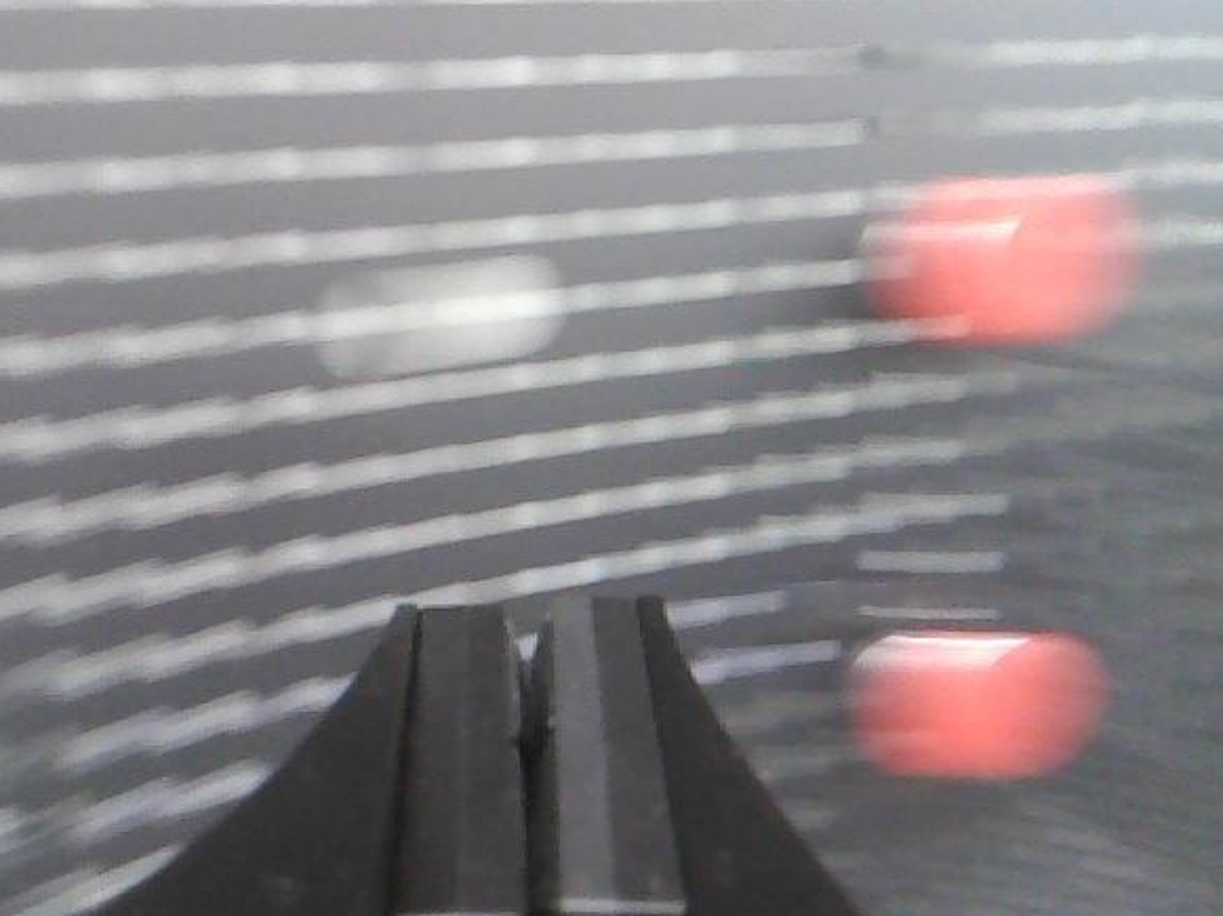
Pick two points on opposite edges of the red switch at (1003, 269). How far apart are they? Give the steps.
Real span ≈ 4.1 cm
Opposite edges: (1000, 180), (1006, 342)
Span in the image = √((1006 − 1000)² + (342 − 180)²) = 162 px
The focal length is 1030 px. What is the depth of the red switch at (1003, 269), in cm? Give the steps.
Distance from the camera = focal length × real span / span in the image = 1030 × 4.1 / 162 = 26.1 cm
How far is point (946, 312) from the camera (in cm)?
25.7
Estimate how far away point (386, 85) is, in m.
0.215
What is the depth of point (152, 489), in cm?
21.4
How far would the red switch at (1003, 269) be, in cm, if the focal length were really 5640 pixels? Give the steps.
Distance from the camera = focal length × real span / span in the image = 5640 × 4.1 / 162 = 142.7 cm
